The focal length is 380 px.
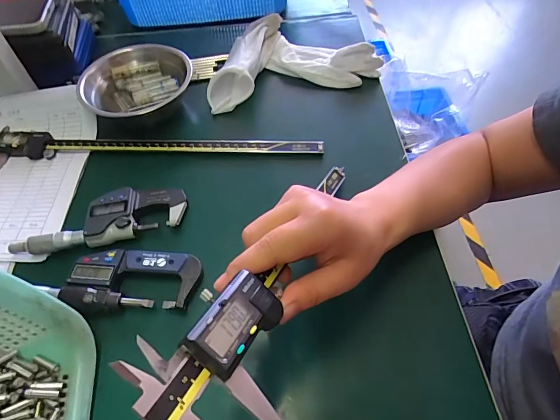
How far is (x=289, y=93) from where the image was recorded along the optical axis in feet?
1.57

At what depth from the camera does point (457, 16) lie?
1919 millimetres

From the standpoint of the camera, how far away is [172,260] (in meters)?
0.34

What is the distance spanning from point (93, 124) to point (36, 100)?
0.08m

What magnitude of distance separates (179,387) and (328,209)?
128 mm

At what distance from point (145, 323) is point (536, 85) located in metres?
1.78

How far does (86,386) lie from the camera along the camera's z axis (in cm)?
28.2

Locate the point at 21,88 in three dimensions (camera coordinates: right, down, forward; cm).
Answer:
(-30.2, -14.2, 43.7)

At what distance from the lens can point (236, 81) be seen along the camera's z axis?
17.55 inches

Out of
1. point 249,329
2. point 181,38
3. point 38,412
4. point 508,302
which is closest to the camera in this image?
point 249,329

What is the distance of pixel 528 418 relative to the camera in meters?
0.32

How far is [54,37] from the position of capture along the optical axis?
433mm

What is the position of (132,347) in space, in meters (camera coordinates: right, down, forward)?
(-0.121, 0.112, 0.308)

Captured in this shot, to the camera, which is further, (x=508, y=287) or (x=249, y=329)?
(x=508, y=287)

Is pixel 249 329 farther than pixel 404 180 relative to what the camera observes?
No

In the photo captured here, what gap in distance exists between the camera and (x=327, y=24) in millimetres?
555

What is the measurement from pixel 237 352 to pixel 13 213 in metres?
0.32

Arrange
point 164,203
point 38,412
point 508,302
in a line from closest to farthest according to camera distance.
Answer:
point 38,412 → point 164,203 → point 508,302

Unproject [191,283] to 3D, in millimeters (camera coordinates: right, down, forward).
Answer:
(-75, 62, 321)

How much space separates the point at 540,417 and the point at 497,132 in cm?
24.7

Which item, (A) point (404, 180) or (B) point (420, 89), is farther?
(B) point (420, 89)

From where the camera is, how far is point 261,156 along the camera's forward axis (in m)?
0.41

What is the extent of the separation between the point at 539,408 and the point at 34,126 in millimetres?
581
